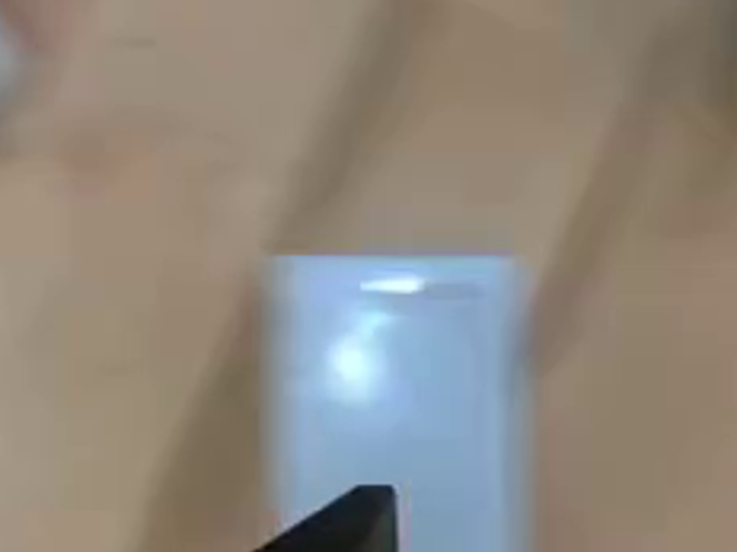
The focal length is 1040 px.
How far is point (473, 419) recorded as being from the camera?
151 mm

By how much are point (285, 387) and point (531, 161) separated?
5.4 cm

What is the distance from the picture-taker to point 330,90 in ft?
0.584

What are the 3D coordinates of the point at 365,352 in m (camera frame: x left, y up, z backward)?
(0.000, -0.011, -0.154)

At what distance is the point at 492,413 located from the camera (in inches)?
5.97

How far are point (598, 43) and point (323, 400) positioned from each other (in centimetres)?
7.3

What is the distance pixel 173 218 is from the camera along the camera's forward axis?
18.1 cm

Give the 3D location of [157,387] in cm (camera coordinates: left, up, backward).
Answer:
(3.4, -1.9, -17.9)

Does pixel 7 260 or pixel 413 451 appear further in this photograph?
pixel 7 260

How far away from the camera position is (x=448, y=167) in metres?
0.172

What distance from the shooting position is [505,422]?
0.499 feet

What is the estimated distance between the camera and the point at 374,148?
175 millimetres

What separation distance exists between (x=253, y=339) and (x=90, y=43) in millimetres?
57

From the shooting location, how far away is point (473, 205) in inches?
6.73

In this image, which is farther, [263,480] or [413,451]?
[263,480]
